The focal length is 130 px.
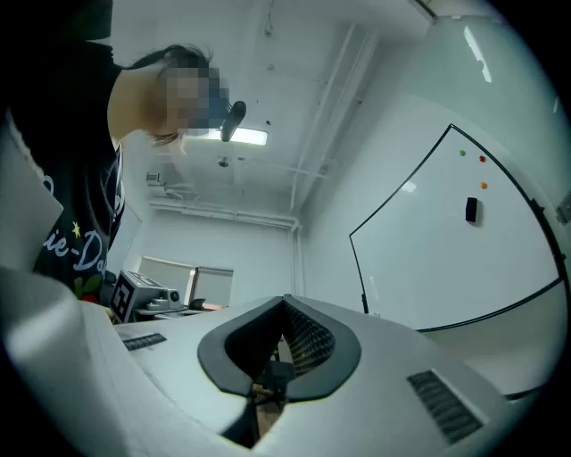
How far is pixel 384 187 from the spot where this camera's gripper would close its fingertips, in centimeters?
153.3

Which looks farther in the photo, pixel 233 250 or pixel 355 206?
pixel 233 250

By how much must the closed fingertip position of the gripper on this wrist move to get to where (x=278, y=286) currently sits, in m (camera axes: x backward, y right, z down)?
(-2.194, -0.120, 1.018)

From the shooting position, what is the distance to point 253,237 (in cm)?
271.2

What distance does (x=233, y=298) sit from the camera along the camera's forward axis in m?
2.014

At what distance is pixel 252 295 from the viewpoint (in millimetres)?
2116

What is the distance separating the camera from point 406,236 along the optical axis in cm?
66.6

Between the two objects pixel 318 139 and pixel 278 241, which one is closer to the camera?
pixel 318 139

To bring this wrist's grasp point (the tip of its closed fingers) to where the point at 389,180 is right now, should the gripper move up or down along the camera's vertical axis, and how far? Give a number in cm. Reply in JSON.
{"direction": "up", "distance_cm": 51.4}

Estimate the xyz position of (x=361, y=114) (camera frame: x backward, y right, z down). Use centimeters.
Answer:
(-144.4, 108.9, -161.9)

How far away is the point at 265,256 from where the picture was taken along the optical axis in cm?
255.4

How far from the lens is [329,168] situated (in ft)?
7.715

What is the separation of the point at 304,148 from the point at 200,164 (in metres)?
2.170

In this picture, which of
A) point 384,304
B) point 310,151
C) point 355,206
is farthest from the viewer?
point 310,151

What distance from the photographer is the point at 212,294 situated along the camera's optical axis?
6.772ft

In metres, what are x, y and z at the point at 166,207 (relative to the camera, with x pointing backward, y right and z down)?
(-2.223, -2.458, -0.409)

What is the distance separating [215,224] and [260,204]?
109.0cm

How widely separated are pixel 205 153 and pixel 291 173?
5.890 feet

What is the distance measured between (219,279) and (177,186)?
2.089 meters

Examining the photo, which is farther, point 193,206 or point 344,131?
point 193,206

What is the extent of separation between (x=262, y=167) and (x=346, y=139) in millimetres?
1624

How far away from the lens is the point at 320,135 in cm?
203.7

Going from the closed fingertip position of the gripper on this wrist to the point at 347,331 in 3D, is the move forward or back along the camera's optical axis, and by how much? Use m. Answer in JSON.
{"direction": "back", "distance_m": 0.045}

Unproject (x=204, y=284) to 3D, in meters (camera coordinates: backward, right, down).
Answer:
(-2.113, -1.463, 1.027)

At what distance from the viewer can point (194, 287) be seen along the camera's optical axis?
203.3cm

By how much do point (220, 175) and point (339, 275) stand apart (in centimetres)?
295.9

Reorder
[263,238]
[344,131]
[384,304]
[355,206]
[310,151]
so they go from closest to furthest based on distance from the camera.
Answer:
[384,304] < [355,206] < [344,131] < [310,151] < [263,238]
